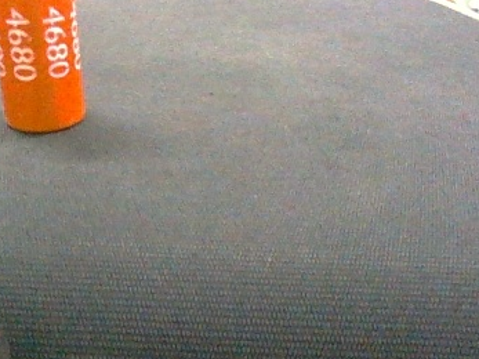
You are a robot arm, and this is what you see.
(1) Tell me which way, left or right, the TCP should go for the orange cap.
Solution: left
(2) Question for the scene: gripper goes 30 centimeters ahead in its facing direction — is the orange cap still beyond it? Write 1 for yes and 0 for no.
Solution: 0
